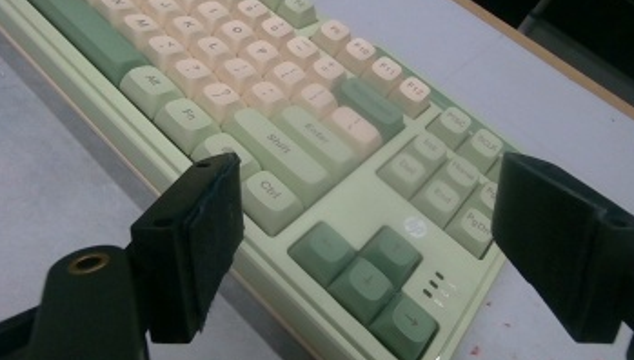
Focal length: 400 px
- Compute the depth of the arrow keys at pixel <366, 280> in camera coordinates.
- about 13.6 centimetres
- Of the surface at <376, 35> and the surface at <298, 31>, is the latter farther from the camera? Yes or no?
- no
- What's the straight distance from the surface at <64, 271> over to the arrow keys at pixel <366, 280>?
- about 9.3 centimetres
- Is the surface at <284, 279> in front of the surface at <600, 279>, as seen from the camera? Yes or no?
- no
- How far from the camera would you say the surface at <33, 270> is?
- about 13.6 centimetres
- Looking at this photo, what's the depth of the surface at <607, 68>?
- about 135.4 centimetres
